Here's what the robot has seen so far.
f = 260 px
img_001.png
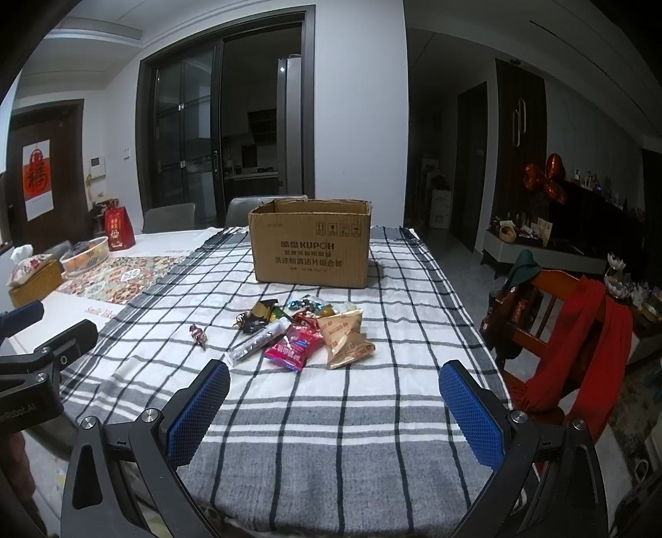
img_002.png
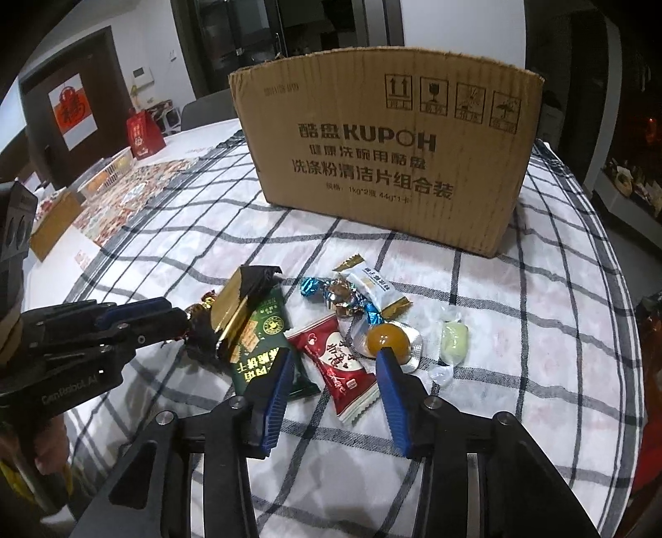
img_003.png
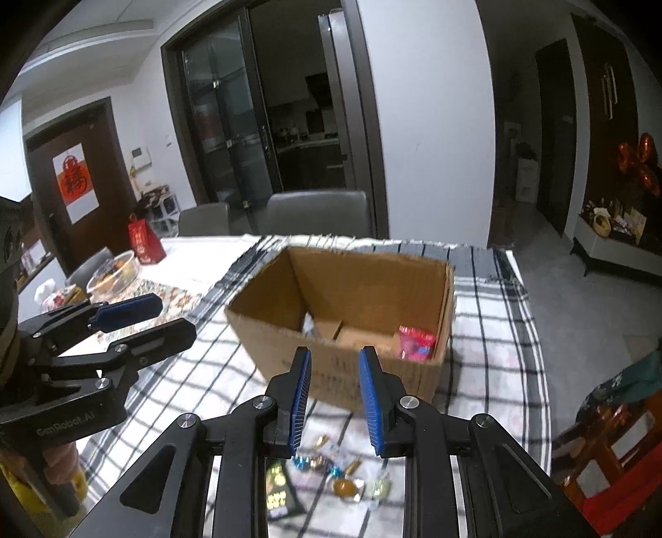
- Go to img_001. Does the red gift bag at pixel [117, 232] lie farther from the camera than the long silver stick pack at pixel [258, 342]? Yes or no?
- Yes.
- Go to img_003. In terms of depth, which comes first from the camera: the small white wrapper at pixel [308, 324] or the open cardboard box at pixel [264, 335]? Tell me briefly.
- The open cardboard box is the nearer one.
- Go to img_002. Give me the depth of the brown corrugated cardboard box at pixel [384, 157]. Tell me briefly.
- The brown corrugated cardboard box at pixel [384, 157] sits about 0.160m away.
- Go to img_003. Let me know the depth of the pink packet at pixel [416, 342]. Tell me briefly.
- Looks like 0.342m.
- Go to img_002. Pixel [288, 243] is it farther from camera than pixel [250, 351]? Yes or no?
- Yes.
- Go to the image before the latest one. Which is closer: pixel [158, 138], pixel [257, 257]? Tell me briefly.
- Pixel [257, 257], it seems.
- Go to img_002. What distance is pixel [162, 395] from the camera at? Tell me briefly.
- Around 0.145m.
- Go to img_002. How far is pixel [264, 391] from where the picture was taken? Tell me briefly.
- I'd say 0.082m.
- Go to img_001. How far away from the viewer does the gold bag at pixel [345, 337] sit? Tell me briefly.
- The gold bag at pixel [345, 337] sits about 0.323m away.
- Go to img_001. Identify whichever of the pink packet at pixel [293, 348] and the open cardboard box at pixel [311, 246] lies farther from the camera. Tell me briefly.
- Probably the open cardboard box.
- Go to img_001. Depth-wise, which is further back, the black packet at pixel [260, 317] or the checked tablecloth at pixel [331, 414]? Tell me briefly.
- The black packet.
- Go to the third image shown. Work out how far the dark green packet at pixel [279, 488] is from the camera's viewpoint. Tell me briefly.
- Roughly 0.216m.
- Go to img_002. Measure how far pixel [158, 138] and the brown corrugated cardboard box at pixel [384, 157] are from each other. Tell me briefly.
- Straight line: 0.923m.
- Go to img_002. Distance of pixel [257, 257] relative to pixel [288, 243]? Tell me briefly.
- I get 0.030m.
